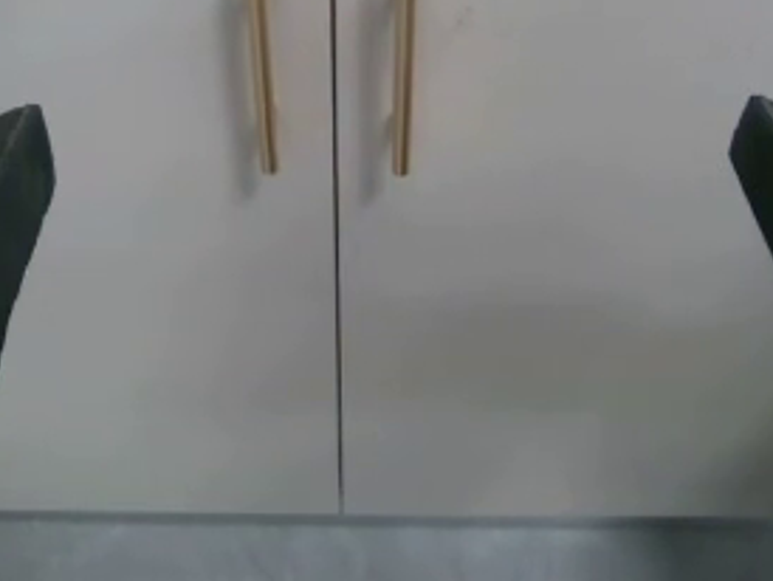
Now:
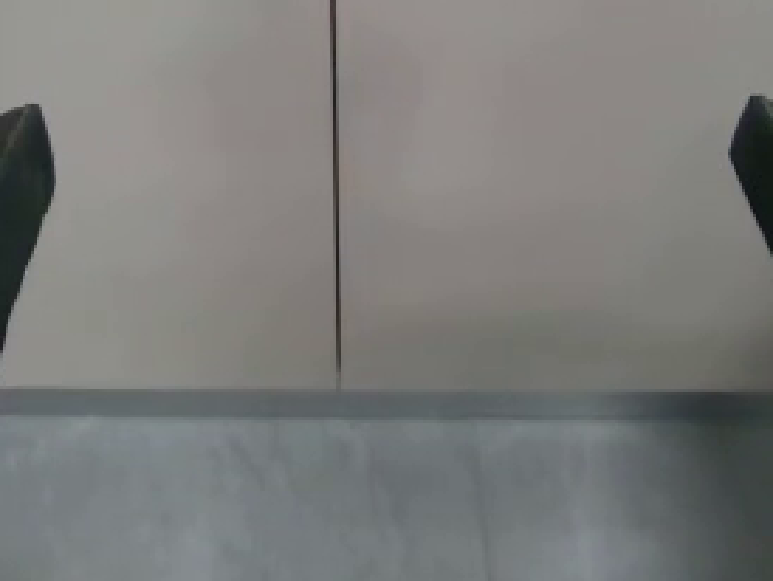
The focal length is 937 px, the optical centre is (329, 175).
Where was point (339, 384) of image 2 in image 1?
[340, 509]
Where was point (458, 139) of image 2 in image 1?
[440, 336]
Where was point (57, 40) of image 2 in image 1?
[111, 266]
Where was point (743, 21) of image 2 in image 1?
[672, 258]
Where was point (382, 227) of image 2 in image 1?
[377, 396]
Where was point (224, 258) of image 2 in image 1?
[243, 416]
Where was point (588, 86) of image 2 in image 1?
[547, 301]
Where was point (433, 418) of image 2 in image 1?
[423, 526]
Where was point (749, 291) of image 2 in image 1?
[690, 444]
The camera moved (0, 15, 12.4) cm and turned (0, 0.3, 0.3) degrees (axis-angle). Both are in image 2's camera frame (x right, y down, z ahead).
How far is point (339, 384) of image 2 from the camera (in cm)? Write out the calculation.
Same point in image 1: (340, 509)
Lens distortion: small
With the camera's turn undone = (340, 509) rotated by (0, -0.3, -0.3) degrees = (337, 509)
Shift in y = 509 - 384 = 125 px
Pixels from centre = 509 - 175 = 334 px
Depth = (focal length * move down - pixels from centre * move ahead) / shift = (937 * 15 - 334 * 12.4) / 125 = (14055 - 4141.6) / 125 = 9913.4 / 125 = 79.3 cm
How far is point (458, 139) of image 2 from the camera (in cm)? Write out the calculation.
Same point in image 1: (440, 336)
Lens distortion: small
With the camera's turn undone = (440, 336) rotated by (0, -0.3, -0.3) degrees = (436, 335)
Shift in y = 335 - 139 = 196 px
Pixels from centre = 335 - 175 = 160 px
Depth = (focal length * move down - pixels from centre * move ahead) / shift = (937 * 15 - 160 * 12.4) / 196 = (14055 - 1984) / 196 = 12071 / 196 = 61.6 cm
